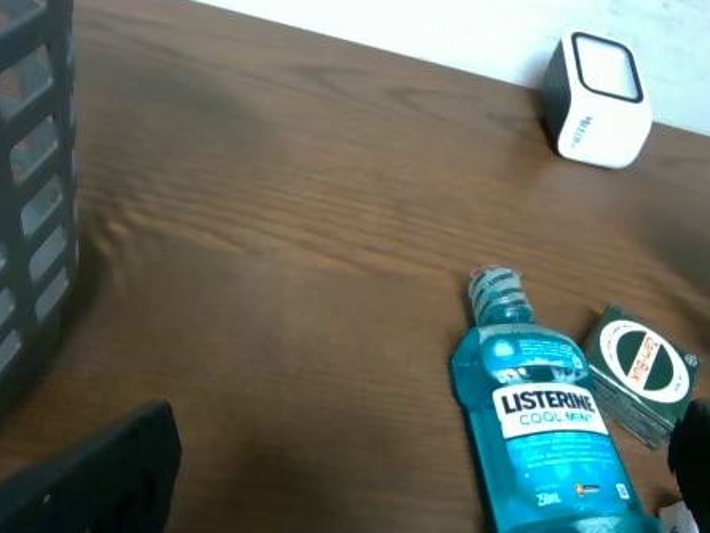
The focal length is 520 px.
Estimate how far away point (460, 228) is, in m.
0.381
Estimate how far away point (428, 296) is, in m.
0.323
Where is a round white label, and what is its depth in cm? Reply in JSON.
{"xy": [640, 377], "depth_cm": 29.0}
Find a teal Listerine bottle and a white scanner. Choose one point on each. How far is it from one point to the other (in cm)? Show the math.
Teal Listerine bottle: at (540, 422), depth ~ 23.7 cm
White scanner: at (595, 99), depth ~ 47.1 cm
Offset across the image ~ 23.8 cm
Depth offset = 47.1 - 23.7 = 23.4 cm
Distance = sqrt(offset across the image**2 + depth offset**2) = sqrt(23.8**2 + 23.4**2) = 33.4 cm
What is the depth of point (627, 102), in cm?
48.3
